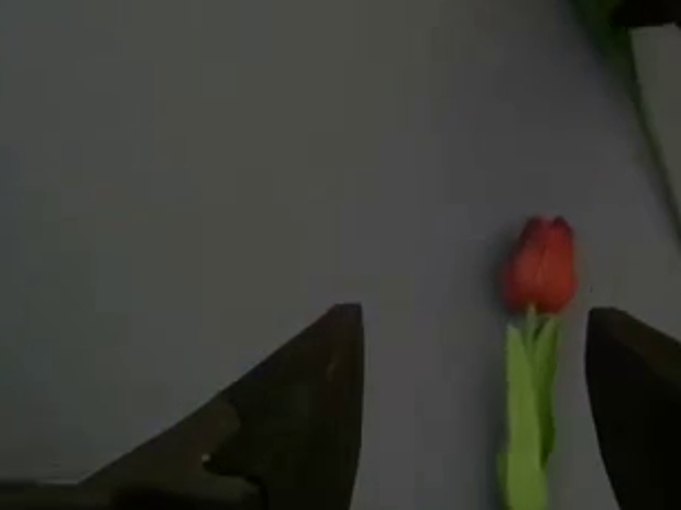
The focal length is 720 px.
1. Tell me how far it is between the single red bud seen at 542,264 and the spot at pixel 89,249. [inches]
7.2
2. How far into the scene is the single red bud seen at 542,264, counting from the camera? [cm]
30.8
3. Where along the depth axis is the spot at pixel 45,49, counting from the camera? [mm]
289
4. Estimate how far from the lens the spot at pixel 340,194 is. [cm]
31.8
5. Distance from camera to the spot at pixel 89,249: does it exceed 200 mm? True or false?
true
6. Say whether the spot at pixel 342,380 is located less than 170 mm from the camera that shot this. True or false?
true
